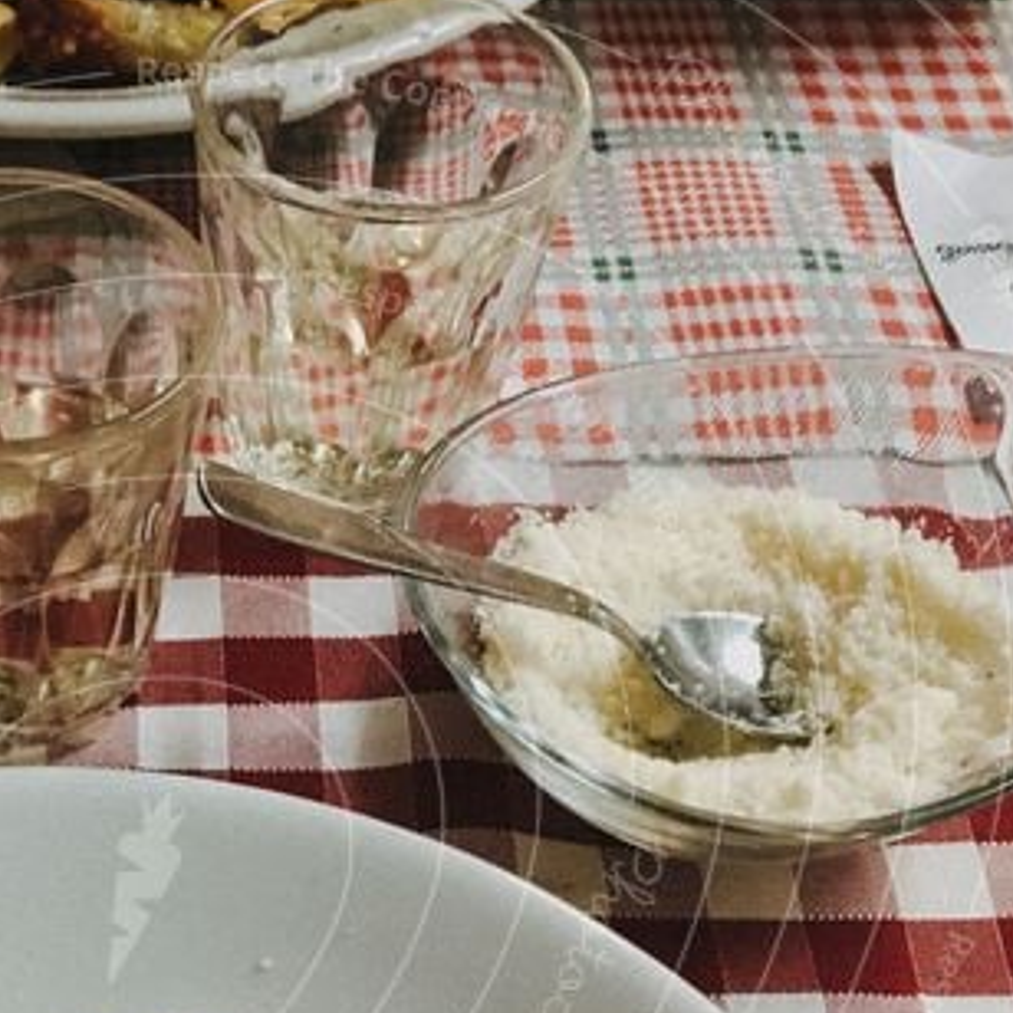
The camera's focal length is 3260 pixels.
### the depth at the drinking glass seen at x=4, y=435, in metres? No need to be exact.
0.57 metres

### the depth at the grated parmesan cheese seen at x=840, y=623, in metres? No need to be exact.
0.54 metres

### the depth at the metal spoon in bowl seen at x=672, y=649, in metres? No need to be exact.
0.53 metres

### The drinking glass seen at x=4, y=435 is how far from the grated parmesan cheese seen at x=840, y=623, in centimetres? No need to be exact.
15 centimetres

